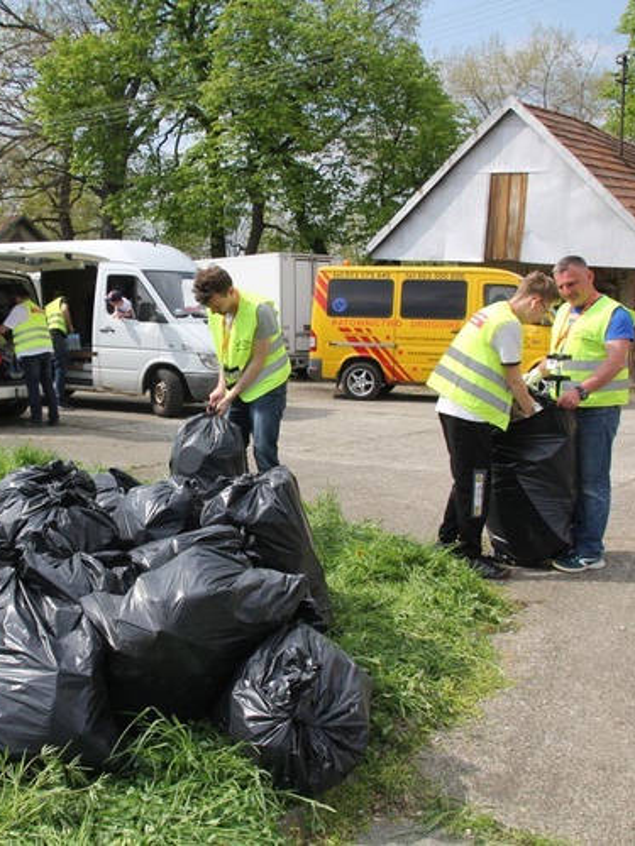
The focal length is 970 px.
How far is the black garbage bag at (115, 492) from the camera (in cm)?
508.0
